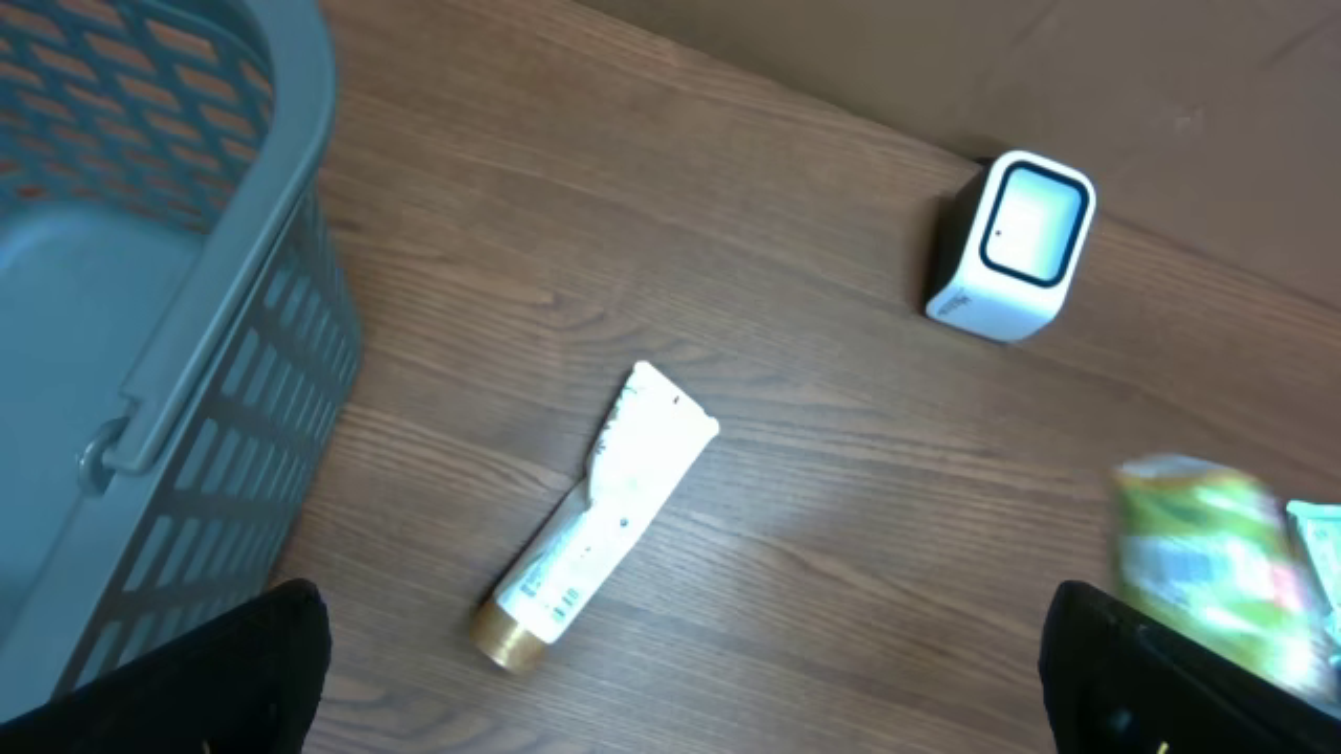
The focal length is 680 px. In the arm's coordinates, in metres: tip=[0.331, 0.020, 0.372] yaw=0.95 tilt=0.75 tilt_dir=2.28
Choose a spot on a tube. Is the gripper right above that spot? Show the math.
Tube: at (658, 430)
Where the gripper would land: (551, 576)
Gap right in the image ~ 0.068 m
Gap up in the image ~ 0.096 m
Image right, in the arm's axes = (cos(yaw), sin(yaw)) = (cos(0.95), sin(0.95)) = (0.582, 0.813)
Image up, in the arm's axes = (-sin(yaw), cos(yaw)) = (-0.813, 0.582)
Move = gap right * image right + gap up * image up = 0.068 * (0.582, 0.813) + 0.096 * (-0.813, 0.582) = (-0.038, 0.111) m
New position = tip + move = (0.331, 0.020) + (-0.038, 0.111) = (0.293, 0.131) m
Distance to move = sqrt((-0.038)**2 + 0.111**2) = 0.117 m
Lined up (within 0.02 m)? 0.117 >= 0.02, so no
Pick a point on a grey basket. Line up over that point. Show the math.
Grey basket: at (179, 323)
Where the gripper would land: (551, 576)
Gap right in the image ~ -0.121 m
Gap up in the image ~ 0.073 m
Image right, in the arm's axes = (cos(yaw), sin(yaw)) = (cos(0.95), sin(0.95)) = (0.582, 0.813)
Image up, in the arm's axes = (-sin(yaw), cos(yaw)) = (-0.813, 0.582)
Move = gap right * image right + gap up * image up = -0.121 * (0.582, 0.813) + 0.073 * (-0.813, 0.582) = (-0.130, -0.056) m
New position = tip + move = (0.331, 0.020) + (-0.130, -0.056) = (0.201, -0.036) m
Distance to move = sqrt((-0.130)**2 + (-0.056)**2) = 0.142 m
Lined up already (within 0.02 m)? 0.142 >= 0.02, so no
